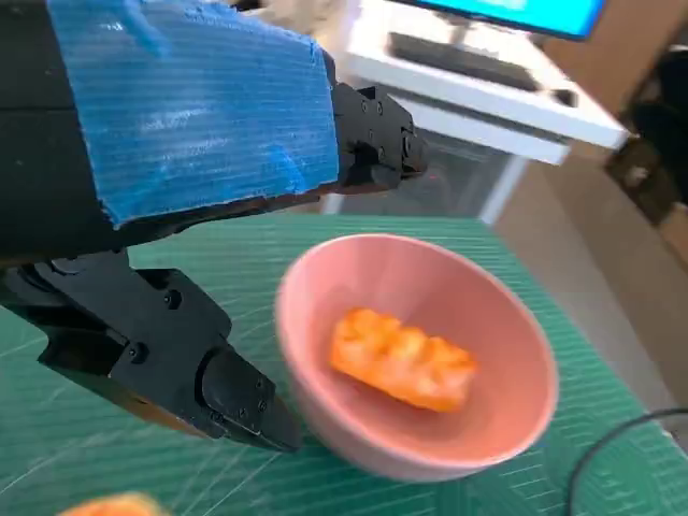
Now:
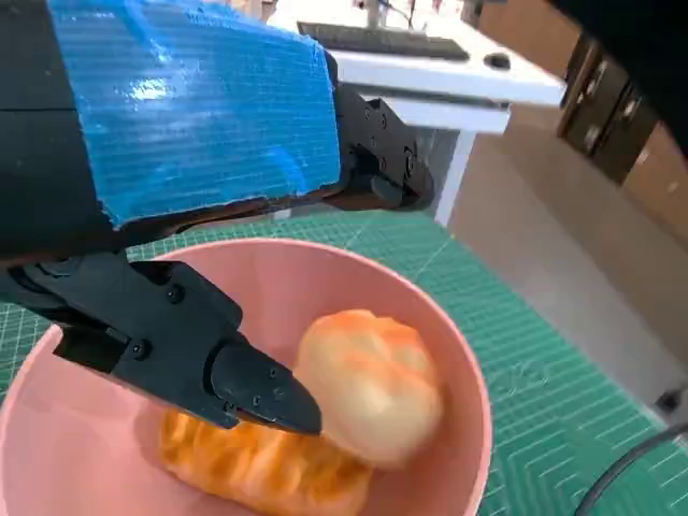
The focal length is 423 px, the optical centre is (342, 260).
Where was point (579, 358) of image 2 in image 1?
[601, 366]
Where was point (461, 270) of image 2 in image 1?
[511, 281]
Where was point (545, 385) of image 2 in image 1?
[568, 380]
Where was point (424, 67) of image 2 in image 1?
[494, 92]
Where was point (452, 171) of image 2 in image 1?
[499, 190]
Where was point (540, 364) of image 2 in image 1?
[566, 365]
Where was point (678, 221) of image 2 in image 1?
out of view
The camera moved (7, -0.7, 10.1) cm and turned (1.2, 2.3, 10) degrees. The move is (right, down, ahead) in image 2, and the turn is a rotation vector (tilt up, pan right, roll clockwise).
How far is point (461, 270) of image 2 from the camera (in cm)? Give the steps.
In image 1: (511, 281)
Lens distortion: small
Corrected for the turn = (511, 281) rotated by (-1.2, -2.3, -10) degrees = (494, 262)
Parallax in x = 494 - 461 = 33 px
Pixels from centre = 494 - 342 = 152 px
Depth = (focal length × move right - pixels from centre × move ahead) / parallax = (423 × 7 - 152 × 10.1) / 33 = (2961 - 1535.2) / 33 = 1425.8 / 33 = 43.2 cm
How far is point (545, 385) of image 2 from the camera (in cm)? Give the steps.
In image 1: (568, 380)
Lens distortion: small
Corrected for the turn = (568, 380) rotated by (-1.2, -2.3, -10) degrees = (565, 348)
Parallax in y = 348 - 385 = -37 px
Pixels from centre = 348 - 260 = 88 px
Depth = (focal length × move down - pixels from centre × move ahead) / parallax = (423 × (-0.7) - 88 × 10.1) / (-37) = (-296.1 - 888.8) / (-37) = -1184.9 / (-37) = 32.0 cm
